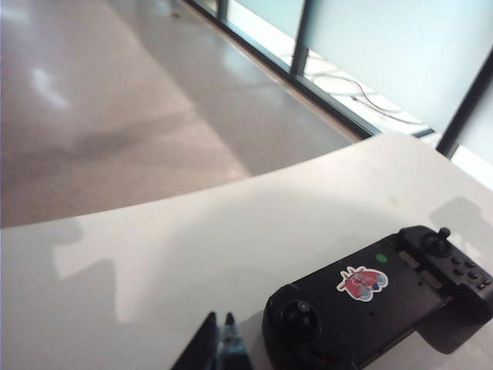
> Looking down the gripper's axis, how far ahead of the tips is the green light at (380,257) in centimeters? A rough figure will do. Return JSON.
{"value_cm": 21}
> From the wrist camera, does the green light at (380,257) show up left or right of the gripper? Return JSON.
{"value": "right"}
